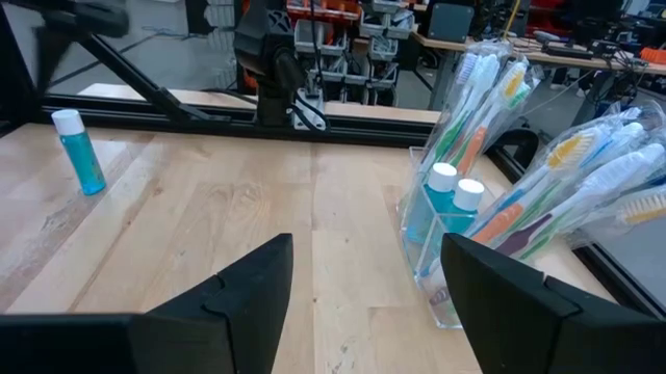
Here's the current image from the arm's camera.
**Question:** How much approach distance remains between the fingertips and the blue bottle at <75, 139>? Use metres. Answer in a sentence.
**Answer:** In the gripper's forward direction, the gap from the tips to the blue bottle at <75, 139> measures 0.241 m.

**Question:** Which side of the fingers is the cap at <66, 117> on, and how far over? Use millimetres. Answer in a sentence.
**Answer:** The TCP must translate sideways to align with the cap at <66, 117>, by 279 mm left.

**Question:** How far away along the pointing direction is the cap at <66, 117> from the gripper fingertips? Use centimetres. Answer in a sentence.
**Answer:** The axial distance from the jaws to the cap at <66, 117> is 23.9 cm.

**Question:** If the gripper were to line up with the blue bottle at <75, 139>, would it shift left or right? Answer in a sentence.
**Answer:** In the photo, the blue bottle at <75, 139> is found to the left of the gripper.

